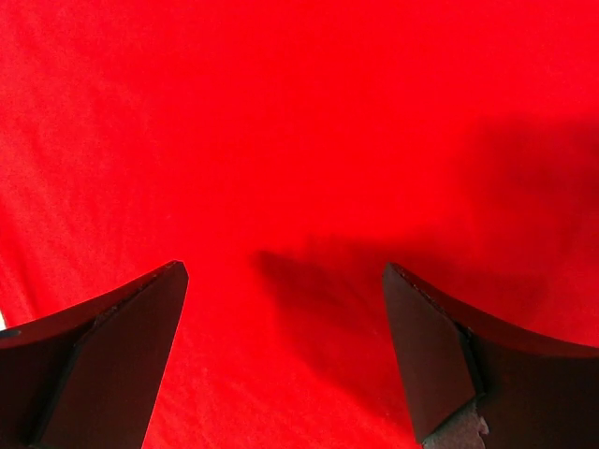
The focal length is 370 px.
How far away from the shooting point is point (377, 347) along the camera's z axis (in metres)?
0.167

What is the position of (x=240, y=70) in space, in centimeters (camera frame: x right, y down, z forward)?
(-2.6, -6.9, 15.9)

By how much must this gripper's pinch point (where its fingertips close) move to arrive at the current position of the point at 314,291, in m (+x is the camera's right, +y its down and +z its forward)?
(0.013, 0.012, 0.024)

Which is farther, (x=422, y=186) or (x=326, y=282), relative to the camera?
(x=326, y=282)

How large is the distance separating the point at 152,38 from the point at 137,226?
10.4 centimetres

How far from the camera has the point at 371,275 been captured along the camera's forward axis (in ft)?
0.518

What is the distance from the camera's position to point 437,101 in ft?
0.418

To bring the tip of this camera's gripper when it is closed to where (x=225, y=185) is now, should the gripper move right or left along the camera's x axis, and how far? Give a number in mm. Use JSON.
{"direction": "left", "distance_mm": 30}

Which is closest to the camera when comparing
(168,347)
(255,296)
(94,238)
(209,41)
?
(168,347)

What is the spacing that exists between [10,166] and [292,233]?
0.747ft

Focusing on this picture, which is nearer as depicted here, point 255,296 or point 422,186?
point 422,186

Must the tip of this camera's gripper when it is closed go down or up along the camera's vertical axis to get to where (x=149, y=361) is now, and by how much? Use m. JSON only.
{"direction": "down", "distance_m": 0.024}

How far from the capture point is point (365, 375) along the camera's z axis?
0.175 m

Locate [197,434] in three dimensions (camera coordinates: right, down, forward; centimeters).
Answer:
(-7.1, 14.1, 25.0)

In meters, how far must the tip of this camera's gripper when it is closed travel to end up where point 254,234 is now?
0.038

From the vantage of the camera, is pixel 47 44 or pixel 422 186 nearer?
pixel 422 186

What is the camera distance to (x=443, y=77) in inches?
4.90

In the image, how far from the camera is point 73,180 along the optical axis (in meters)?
0.235

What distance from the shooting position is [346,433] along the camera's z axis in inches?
7.47

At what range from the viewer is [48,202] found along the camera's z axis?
25.4cm

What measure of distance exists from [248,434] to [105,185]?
0.580 feet

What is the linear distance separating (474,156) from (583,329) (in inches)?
2.83

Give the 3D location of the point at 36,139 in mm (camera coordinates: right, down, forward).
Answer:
(-174, -60, 240)

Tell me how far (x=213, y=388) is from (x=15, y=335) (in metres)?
0.172

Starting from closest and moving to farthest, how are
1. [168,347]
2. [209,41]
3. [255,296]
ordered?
[168,347] → [209,41] → [255,296]

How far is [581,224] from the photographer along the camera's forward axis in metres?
0.118

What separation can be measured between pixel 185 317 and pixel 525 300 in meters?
0.178
